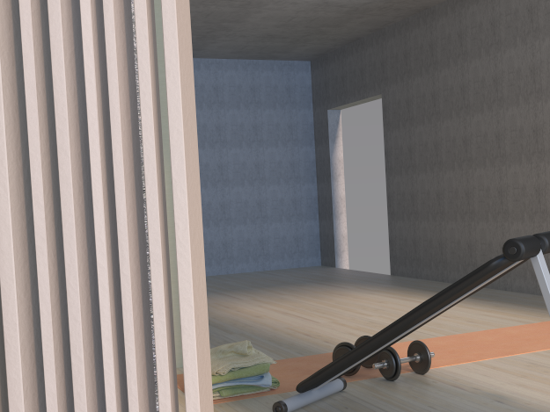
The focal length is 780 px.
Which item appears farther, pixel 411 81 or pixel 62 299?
pixel 411 81

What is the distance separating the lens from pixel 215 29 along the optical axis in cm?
837

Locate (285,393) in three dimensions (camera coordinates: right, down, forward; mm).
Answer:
(51, 896, 3709)

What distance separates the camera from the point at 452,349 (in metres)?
4.47

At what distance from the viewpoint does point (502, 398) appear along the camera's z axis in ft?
11.0

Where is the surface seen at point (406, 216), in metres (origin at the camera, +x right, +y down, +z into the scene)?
(1.43, 0.12, 8.43)

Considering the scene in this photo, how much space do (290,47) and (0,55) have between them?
29.4 feet

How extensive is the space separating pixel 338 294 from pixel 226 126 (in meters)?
3.56

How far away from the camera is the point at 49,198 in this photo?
81 cm

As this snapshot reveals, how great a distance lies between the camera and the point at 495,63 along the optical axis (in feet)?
22.5

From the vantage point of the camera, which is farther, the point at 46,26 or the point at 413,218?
the point at 413,218

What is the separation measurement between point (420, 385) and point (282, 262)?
22.0 feet

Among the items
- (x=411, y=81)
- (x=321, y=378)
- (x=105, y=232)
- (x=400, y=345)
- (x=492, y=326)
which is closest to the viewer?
(x=105, y=232)

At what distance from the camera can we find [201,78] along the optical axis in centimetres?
999

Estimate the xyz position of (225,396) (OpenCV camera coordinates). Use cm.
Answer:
(-23, 90, 366)

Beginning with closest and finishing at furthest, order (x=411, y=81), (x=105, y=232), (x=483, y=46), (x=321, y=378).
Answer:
(x=105, y=232) < (x=321, y=378) < (x=483, y=46) < (x=411, y=81)

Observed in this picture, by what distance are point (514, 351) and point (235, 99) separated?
257 inches

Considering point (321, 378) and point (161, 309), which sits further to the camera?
point (321, 378)

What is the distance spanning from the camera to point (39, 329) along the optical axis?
826mm

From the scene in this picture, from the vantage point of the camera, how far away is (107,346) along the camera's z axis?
2.68ft

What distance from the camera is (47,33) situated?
83 centimetres

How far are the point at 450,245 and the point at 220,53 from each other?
389 cm

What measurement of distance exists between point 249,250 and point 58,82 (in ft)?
30.9
